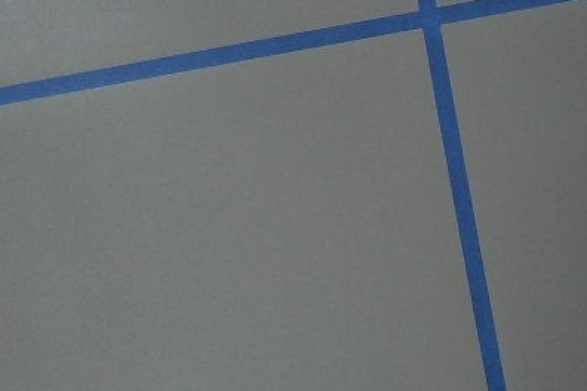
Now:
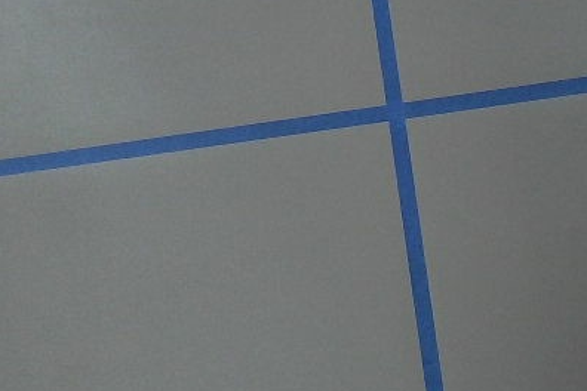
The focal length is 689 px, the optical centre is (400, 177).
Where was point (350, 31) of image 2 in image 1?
out of view
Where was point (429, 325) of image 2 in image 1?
[473, 240]
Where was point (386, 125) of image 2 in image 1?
[419, 32]
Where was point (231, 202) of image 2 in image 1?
[259, 120]
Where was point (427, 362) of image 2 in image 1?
[473, 278]
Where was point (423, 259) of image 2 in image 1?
[464, 173]
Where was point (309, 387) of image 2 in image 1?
[350, 308]
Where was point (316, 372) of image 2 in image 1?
[357, 293]
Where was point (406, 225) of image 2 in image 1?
[446, 138]
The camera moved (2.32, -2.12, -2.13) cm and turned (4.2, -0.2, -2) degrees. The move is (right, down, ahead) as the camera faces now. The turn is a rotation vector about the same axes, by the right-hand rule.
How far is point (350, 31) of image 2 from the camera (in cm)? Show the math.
Same point in image 1: out of view, so can't triangulate
Depth by eye ≈ 42.0 cm
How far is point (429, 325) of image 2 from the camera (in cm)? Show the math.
Same point in image 1: (473, 240)
Lens distortion: small
Without the rotation = (473, 240) rotated by (-4.2, 0.2, 2) degrees = (473, 294)
Disparity in x = 473 − 429 = 44 px
Pixels from centre = 473 − 400 = 73 px
Depth = (focal length × move right − pixels from centre × move ahead) ÷ disparity = (689 × 2.32 − 73 × (-2.13)) ÷ 44 = (1598.48 − (-155.49)) ÷ 44 = 1753.97 ÷ 44 = 39.9 cm
